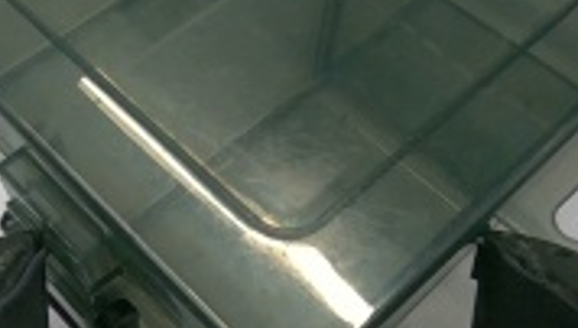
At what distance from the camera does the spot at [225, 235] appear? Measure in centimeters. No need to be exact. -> 9 centimeters.
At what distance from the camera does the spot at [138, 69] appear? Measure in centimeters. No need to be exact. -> 10 centimeters.
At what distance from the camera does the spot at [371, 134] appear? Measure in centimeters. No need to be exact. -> 10 centimeters.
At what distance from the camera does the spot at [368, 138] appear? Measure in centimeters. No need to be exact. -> 10 centimeters.
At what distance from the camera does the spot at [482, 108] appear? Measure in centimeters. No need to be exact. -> 10 centimeters.
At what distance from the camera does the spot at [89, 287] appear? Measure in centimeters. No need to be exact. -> 8 centimeters.
